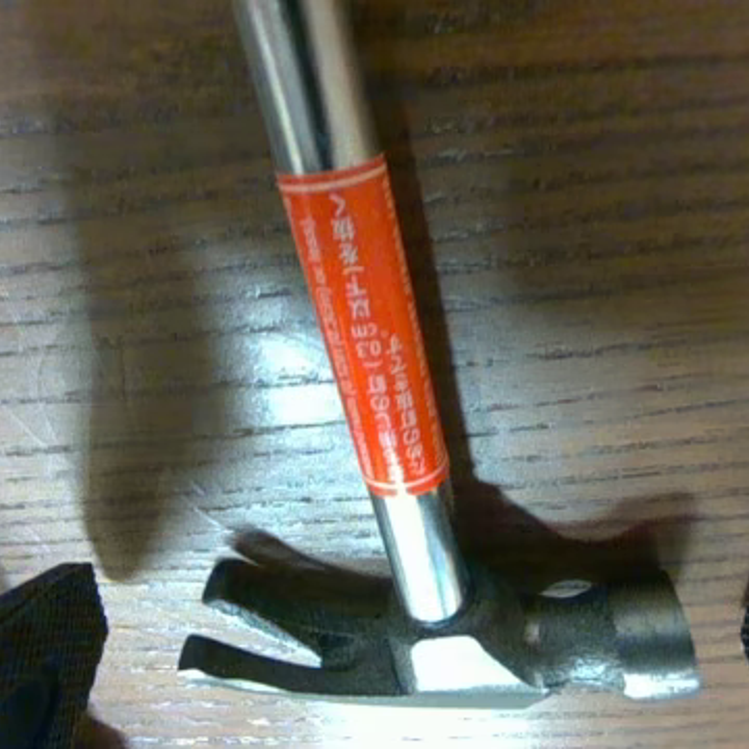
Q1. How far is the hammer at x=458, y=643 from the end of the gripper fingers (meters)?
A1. 0.013 m

